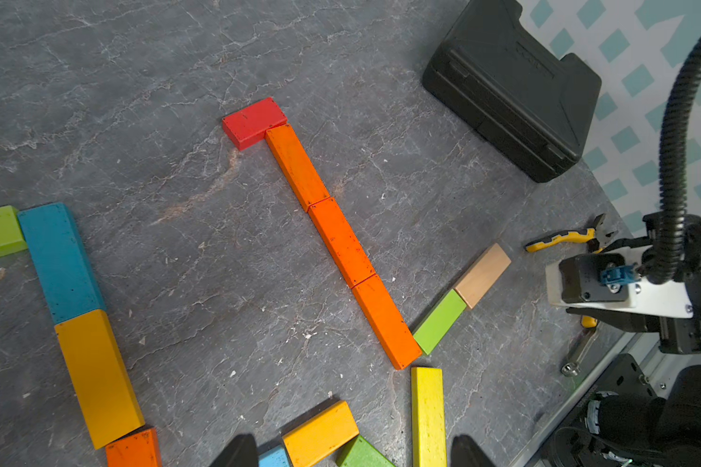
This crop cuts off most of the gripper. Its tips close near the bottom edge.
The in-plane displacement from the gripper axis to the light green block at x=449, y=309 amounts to 107 millimetres right and 98 millimetres down.
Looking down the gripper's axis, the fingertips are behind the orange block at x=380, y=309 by 204 millimetres.
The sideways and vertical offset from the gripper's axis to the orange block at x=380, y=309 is 30 millimetres right and 83 millimetres down.
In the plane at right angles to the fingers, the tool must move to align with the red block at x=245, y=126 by 108 millimetres left and 69 millimetres up.
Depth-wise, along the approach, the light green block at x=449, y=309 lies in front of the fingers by 227 millimetres.
